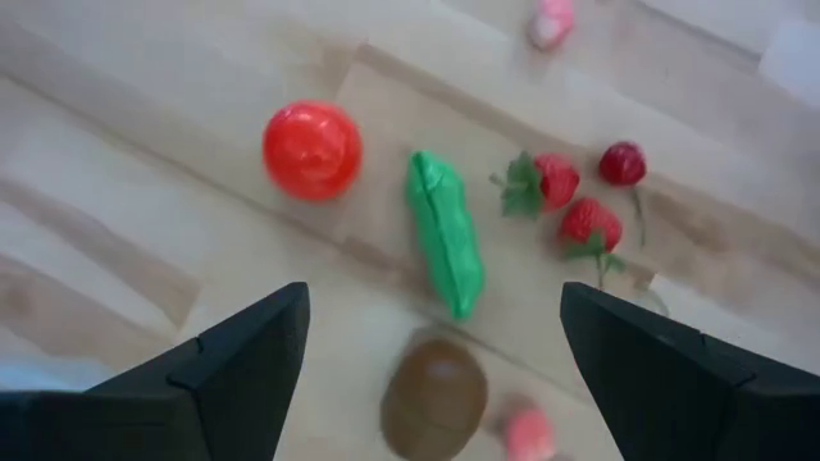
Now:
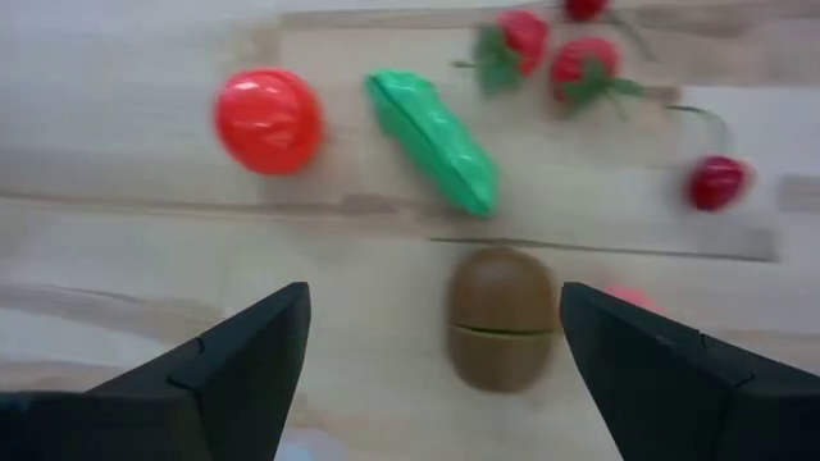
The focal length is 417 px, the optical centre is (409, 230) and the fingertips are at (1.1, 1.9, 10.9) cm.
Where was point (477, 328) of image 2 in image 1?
[410, 412]
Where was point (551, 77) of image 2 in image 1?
[562, 223]
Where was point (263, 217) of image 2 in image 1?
[272, 222]
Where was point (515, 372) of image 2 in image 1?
[426, 453]
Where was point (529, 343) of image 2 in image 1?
[446, 437]
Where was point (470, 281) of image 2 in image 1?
[423, 366]
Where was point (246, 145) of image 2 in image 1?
[284, 167]
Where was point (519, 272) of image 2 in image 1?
[463, 378]
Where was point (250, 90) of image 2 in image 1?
[308, 121]
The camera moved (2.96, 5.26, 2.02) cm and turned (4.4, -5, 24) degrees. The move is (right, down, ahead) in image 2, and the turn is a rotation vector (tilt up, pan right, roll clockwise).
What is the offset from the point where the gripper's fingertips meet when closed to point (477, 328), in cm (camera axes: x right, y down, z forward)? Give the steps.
Same point in image 1: (410, 412)
Lens distortion: small
Corrected for the turn = (410, 412) rotated by (-4.4, 5, -24) degrees = (531, 428)
Parallax in y = 428 − 328 = 100 px
Pixels from centre = 428 − 230 = 198 px
Depth = (focal length × move down − pixels from centre × move ahead) / parallax = (417 × 5.26 − 198 × 2.02) / 100 = (2193.42 − 399.96) / 100 = 1793.46 / 100 = 17.9 cm
Right of the camera = (x − centre x) × depth / focal length = (477 − 409) × 17.9 / 417 = 2.9 cm
Down from the camera = (y − centre y) × depth / focal length = (328 − 230) × 17.9 / 417 = 4.2 cm
From the fingertips = (right, down, depth) − fingertips = (2.9, 4.2, 17.9) − (1.1, 1.9, 10.9) = (1.8, 2.3, 7.0) cm
Would the fingertips close on that exact spot? no
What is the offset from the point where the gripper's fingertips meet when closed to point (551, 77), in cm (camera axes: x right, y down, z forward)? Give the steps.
Same point in image 1: (562, 223)
Lens distortion: small
Corrected for the turn = (562, 223) rotated by (-4.4, 5, -24) degrees = (593, 183)
Parallax in y = 183 − 77 = 106 px
Pixels from centre = 183 − 230 = -47 px
Depth = (focal length × move down − pixels from centre × move ahead) / parallax = (417 × 5.26 − (-47) × 2.02) / 106 = (2193.42 − (-94.94)) / 106 = 2288.36 / 106 = 21.6 cm
Right of the camera = (x − centre x) × depth / focal length = (551 − 409) × 21.6 / 417 = 7.4 cm
Down from the camera = (y − centre y) × depth / focal length = (77 − 230) × 21.6 / 417 = -7.9 cm
From the fingertips = (right, down, depth) − fingertips = (7.4, -7.9, 21.6) − (1.1, 1.9, 10.9) = (6.3, -9.8, 10.7) cm
Would the fingertips close on that exact spot? no
